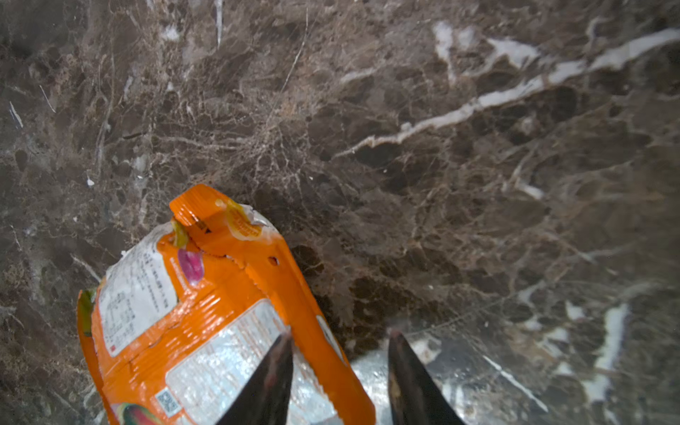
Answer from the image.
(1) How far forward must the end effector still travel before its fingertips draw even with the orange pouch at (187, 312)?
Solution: The orange pouch at (187, 312) is 12 mm ahead.
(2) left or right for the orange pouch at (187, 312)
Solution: Left, as far as I can tell.
